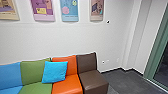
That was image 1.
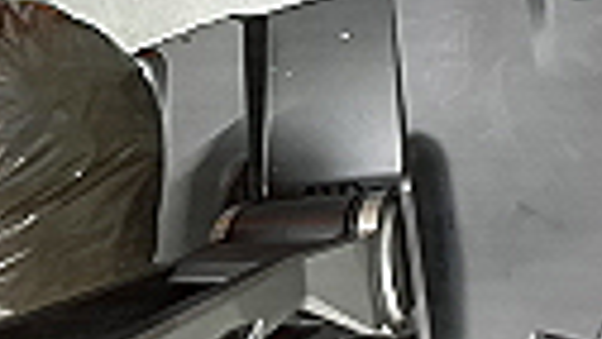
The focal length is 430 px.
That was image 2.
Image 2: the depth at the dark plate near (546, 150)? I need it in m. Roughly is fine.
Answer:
That's 0.36 m.
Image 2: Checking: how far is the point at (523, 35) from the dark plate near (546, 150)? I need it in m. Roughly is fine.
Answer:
That's roughly 0.11 m.
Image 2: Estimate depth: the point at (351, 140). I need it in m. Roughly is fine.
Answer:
Its depth is about 0.48 m.
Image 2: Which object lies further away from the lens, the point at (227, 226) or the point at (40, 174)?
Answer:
The point at (227, 226) sits farther back.
